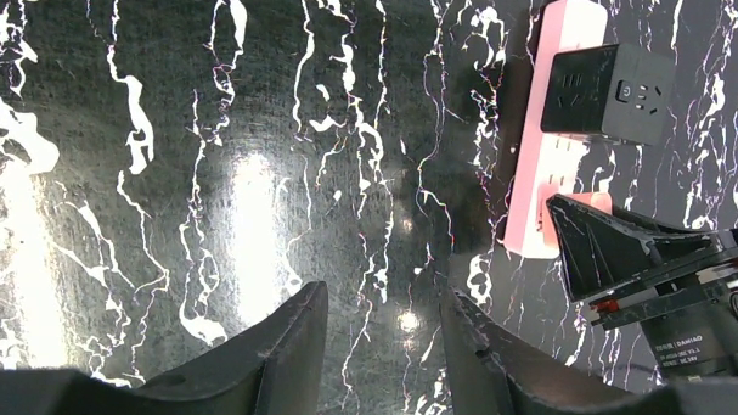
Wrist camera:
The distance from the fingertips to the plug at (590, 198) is 24.1 cm.
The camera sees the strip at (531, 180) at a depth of 37.0 cm.
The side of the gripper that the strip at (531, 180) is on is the right.
